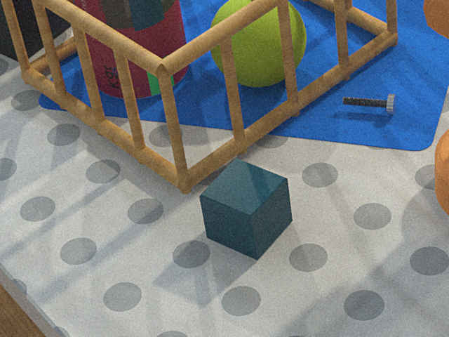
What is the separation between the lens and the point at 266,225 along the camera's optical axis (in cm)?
81.2

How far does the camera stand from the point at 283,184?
812 millimetres

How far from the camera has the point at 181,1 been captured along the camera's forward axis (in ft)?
3.389

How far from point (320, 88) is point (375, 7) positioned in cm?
11.4

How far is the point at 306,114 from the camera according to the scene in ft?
3.003

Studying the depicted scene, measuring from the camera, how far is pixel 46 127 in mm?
940

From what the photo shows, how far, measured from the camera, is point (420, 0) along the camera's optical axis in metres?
0.996

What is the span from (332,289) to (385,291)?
3.2cm

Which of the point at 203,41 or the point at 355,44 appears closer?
the point at 203,41

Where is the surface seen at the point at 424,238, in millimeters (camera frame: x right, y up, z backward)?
(125, -44, -816)

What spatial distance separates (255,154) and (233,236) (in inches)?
3.64

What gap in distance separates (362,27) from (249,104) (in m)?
0.112

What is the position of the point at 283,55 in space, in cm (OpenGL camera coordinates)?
(4.0, 7.6, -88.0)

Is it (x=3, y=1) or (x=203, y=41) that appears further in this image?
(x=3, y=1)

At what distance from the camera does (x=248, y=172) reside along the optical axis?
32.32 inches

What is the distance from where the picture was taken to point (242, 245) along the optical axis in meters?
0.817

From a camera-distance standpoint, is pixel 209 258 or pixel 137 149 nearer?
pixel 209 258
